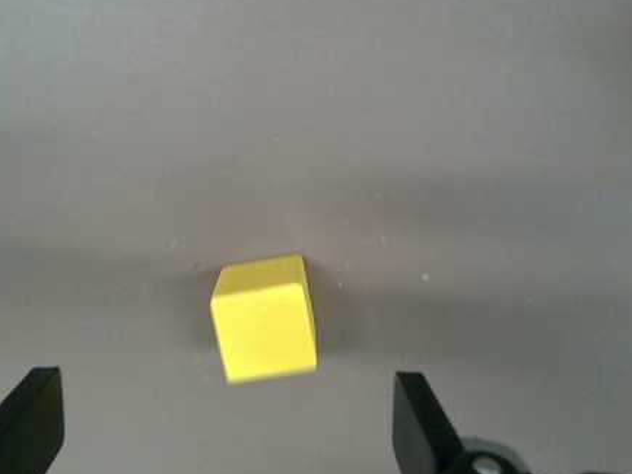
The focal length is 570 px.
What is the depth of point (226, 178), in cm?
33.2
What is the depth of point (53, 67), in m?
0.324
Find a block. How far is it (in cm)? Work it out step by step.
Pixel: (264, 317)
Edge pixels: (253, 262), (273, 378)
Size in pixels = √((273 − 253)² + (378 − 262)²) = 118 px
Actual size ≈ 6.6 cm
Depth = focal length × actual size / size in pixels = 570 × 6.6 / 118 = 31.9 cm
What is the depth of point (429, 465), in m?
0.115
